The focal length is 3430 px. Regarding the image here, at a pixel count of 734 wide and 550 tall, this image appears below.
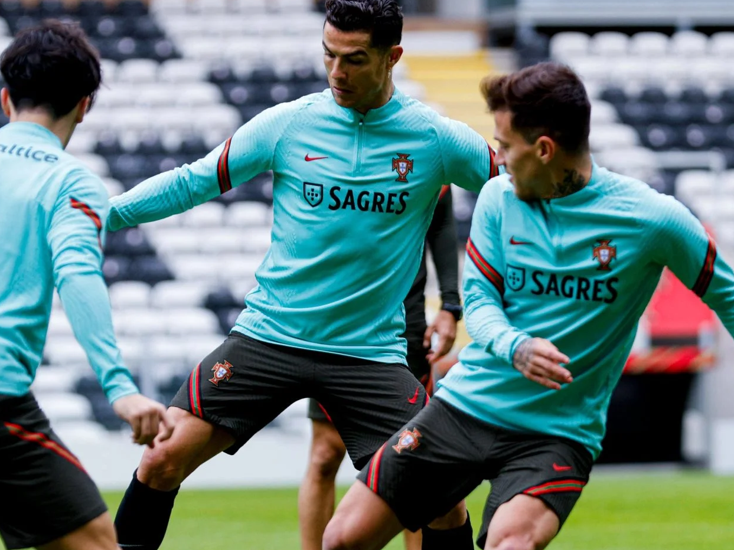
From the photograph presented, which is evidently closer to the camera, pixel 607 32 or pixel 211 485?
pixel 211 485

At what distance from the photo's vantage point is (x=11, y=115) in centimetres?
889

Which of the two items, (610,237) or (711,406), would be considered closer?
(610,237)

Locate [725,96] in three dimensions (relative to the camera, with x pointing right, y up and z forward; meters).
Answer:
(5.26, 2.62, 50.65)

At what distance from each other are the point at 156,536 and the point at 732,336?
3032 millimetres

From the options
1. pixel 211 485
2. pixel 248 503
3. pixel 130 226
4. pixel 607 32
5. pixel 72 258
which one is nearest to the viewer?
pixel 72 258

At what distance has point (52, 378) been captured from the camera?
3806 centimetres

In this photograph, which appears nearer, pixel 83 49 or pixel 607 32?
pixel 83 49

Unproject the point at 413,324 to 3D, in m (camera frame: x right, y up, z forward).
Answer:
(0.20, -0.22, 14.83)

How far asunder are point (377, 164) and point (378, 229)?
206mm

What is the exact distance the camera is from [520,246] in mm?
9207

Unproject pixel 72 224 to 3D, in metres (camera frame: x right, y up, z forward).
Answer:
(-0.70, 0.12, 8.20)

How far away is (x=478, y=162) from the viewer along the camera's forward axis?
11.1m

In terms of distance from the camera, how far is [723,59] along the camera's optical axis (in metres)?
52.5

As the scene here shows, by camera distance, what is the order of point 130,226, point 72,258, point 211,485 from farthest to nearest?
1. point 211,485
2. point 130,226
3. point 72,258

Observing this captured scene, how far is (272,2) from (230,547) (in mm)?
30479

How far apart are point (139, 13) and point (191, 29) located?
3.07 ft

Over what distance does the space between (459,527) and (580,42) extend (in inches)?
1648

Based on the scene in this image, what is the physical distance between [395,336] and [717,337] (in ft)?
96.5

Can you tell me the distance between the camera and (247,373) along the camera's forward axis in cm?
1082

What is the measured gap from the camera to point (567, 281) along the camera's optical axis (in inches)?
359

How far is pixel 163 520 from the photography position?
445 inches

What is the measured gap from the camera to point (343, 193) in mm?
10762
